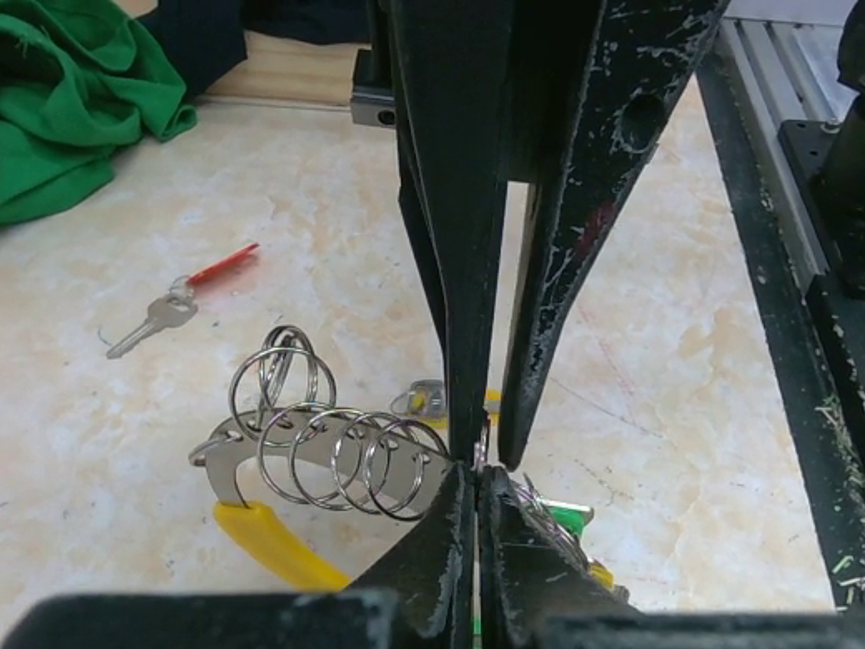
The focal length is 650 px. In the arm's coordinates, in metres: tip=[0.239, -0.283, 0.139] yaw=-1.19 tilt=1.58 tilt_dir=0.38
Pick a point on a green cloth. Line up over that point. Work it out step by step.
Green cloth: at (47, 84)
Going straight down, the gripper lands at: (480, 484)
Error right in the image: about -0.267 m
Error up in the image: about 0.318 m
Image right, in the arm's axes = (cos(yaw), sin(yaw)) = (cos(-1.19), sin(-1.19)) = (0.372, -0.928)
Image up, in the arm's axes = (-sin(yaw), cos(yaw)) = (0.928, 0.372)
Move = error right * image right + error up * image up = -0.267 * (0.372, -0.928) + 0.318 * (0.928, 0.372) = (0.196, 0.366) m
New position = tip + move = (0.239, -0.283) + (0.196, 0.366) = (0.435, 0.083) m
Distance to move = sqrt(0.196^2 + 0.366^2) = 0.415 m
Lined up already (within 0.02 m)? 0.415 >= 0.02, so no
